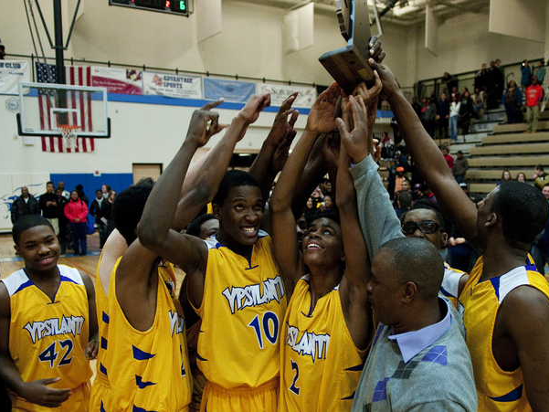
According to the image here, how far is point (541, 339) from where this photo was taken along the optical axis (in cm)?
147

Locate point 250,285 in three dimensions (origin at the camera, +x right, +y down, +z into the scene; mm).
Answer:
(-109, 365, 2095)

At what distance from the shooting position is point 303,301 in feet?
6.64

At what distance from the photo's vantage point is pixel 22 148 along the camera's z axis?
14142 mm

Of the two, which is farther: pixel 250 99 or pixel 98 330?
pixel 98 330

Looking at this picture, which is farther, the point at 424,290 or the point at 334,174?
the point at 334,174

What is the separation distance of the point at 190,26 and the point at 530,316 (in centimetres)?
1777

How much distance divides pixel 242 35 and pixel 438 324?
18525 millimetres

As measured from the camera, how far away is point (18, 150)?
14095 millimetres

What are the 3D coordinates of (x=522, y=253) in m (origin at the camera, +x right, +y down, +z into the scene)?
(0.93, 0.18, 1.71)

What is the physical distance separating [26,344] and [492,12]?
16343 mm

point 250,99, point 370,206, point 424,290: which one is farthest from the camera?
point 250,99

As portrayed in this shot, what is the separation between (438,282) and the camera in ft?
4.93

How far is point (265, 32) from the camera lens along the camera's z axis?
741 inches

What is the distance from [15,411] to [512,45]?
20.8 metres

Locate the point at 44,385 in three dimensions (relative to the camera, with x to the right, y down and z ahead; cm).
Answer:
(-109, 85, 217)

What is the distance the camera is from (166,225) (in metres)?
1.76

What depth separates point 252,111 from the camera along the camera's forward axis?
2.16m

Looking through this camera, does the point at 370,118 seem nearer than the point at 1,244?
Yes

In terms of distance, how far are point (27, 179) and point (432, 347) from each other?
50.0ft

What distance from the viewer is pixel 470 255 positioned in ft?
20.8

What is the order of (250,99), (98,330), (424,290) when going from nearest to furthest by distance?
(424,290)
(250,99)
(98,330)

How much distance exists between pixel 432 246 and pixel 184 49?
56.5ft
